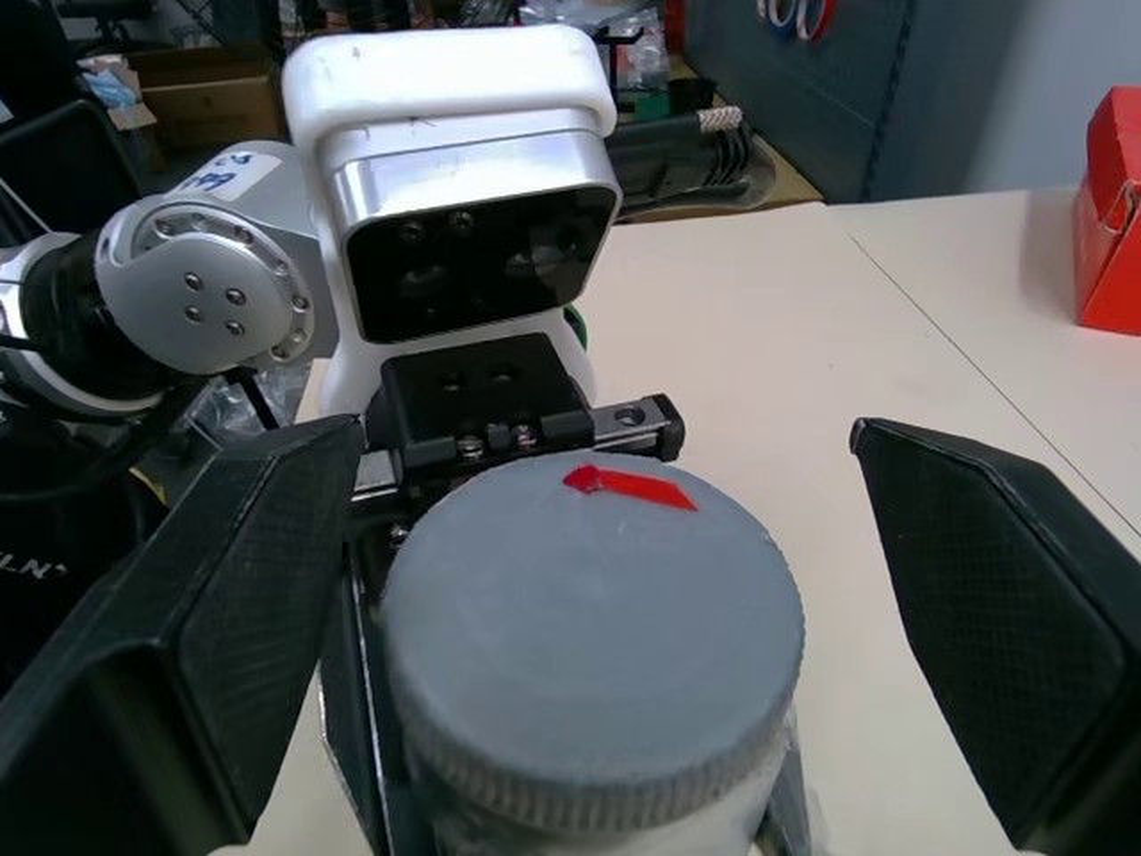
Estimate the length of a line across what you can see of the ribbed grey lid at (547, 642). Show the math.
Actual span ≈ 4.6 cm
Endpoints: (385, 642), (803, 642)
Span in pixels = 803 - 385 = 418 px
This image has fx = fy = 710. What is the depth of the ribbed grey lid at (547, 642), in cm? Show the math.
Depth = focal length · actual span / span in pixels = 710 · 4.6 / 418 = 7.8 cm
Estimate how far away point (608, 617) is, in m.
0.074
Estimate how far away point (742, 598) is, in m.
0.080
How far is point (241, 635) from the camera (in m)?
0.063
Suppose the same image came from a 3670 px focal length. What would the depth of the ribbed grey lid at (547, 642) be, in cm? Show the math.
Depth = focal length · actual span / span in pixels = 3670 · 4.6 / 418 = 40.4 cm
